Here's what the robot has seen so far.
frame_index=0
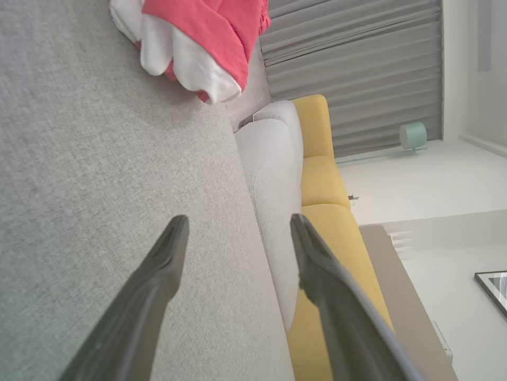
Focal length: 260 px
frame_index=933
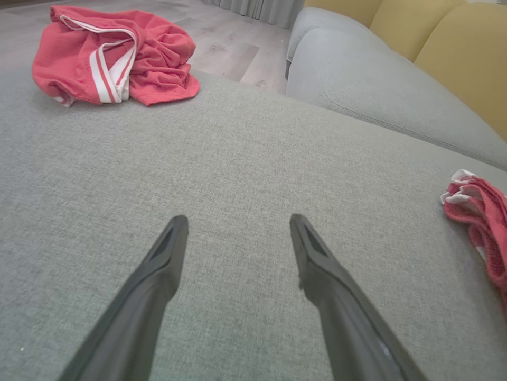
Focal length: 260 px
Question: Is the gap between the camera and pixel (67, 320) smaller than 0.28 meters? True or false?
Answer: true

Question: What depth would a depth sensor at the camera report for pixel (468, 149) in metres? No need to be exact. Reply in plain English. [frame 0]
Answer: 3.0 meters from the camera.

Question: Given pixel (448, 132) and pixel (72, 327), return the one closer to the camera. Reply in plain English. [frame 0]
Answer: It looks like pixel (72, 327) is nearer.

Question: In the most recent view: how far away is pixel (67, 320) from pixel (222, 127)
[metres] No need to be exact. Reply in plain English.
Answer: About 0.2 meters apart.

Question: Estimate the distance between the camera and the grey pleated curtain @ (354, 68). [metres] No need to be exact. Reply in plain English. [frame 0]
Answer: Somewhere near 3.4 meters.

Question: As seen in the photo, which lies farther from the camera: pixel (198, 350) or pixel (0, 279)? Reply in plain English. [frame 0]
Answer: Probably pixel (198, 350).

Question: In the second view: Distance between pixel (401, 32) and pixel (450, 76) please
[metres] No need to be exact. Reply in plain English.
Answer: Estimated: 0.8 meters.

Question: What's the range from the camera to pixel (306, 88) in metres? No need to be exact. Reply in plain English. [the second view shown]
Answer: 0.7 meters, roughly.

